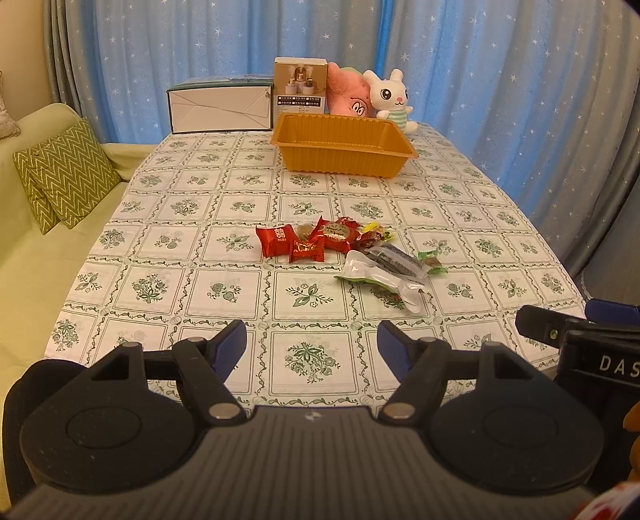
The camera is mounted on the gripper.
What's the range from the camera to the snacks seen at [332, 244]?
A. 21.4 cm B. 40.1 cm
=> B.
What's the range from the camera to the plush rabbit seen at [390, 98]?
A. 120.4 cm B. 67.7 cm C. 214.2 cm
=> B.
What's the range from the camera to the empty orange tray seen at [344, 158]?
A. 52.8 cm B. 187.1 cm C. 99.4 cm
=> A.
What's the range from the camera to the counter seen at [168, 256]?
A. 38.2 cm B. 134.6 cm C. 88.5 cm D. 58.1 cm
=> A.
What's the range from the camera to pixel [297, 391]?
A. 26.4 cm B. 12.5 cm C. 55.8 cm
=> A.
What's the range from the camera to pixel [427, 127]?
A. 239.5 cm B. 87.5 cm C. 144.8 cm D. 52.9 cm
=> B.
